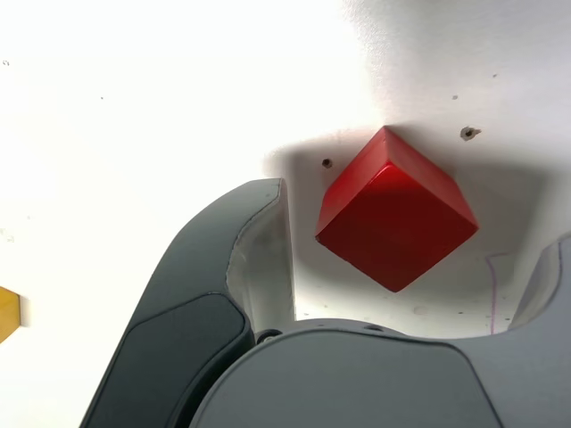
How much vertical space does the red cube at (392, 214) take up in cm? 4.2 cm
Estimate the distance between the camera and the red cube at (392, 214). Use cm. 11.7 cm
